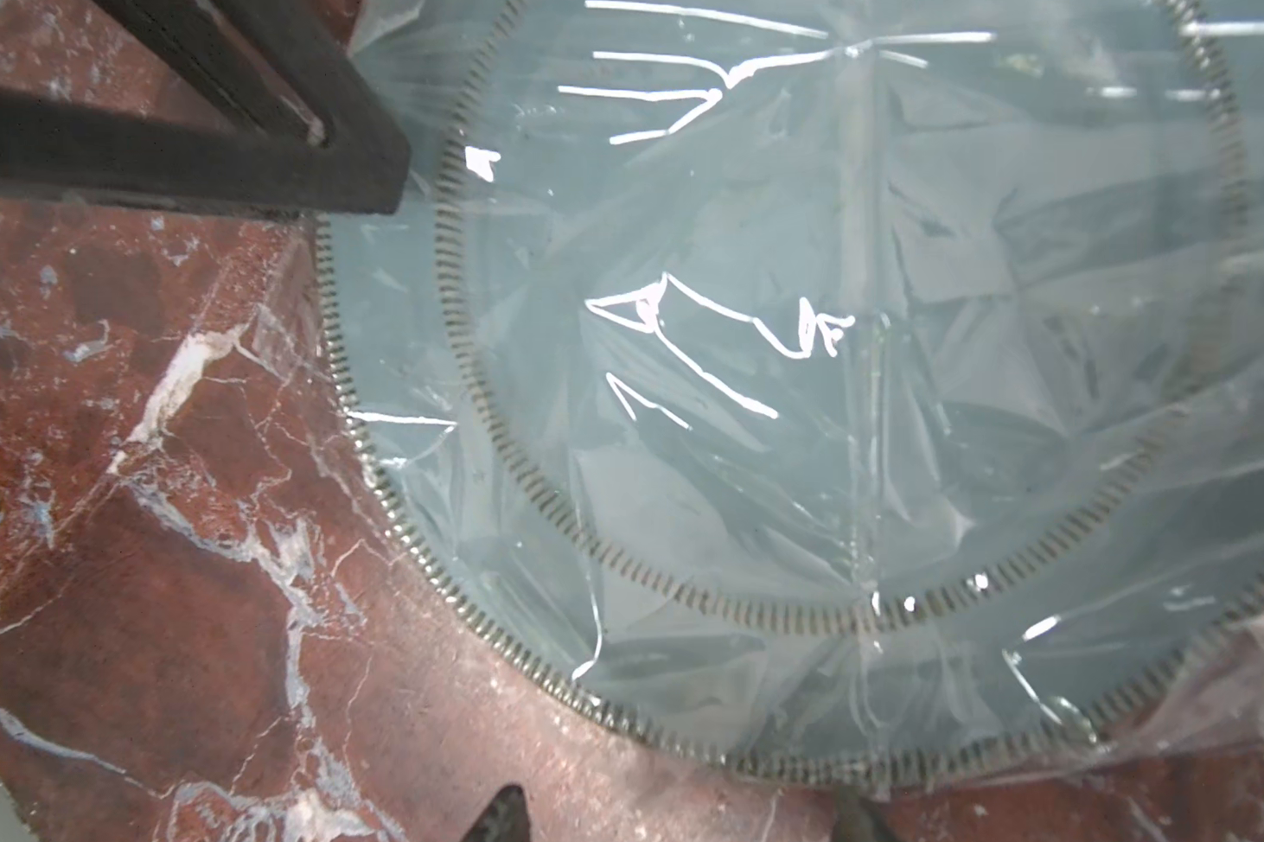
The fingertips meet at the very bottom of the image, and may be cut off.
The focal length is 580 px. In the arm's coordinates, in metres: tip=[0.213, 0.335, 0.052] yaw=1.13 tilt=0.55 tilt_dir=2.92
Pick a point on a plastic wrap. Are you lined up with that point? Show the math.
Plastic wrap: pixel (876, 314)
Where the gripper would land: (699, 737)
Offset right in the image: about 0.038 m
Offset up in the image: about 0.084 m
Image right, in the arm's axes = (cos(yaw), sin(yaw)) = (cos(1.13), sin(1.13)) = (0.427, 0.904)
Image up, in the arm's axes = (-sin(yaw), cos(yaw)) = (-0.904, 0.427)
Move = offset right * image right + offset up * image up = 0.038 * (0.427, 0.904) + 0.084 * (-0.904, 0.427) = (-0.060, 0.070) m
Goal = tip + move = (0.213, 0.335) + (-0.060, 0.070) = (0.153, 0.405) m
Distance to move = sqrt((-0.060)^2 + 0.070^2) = 0.092 m
Lined up (within 0.02 m)? 0.092 >= 0.02, so no
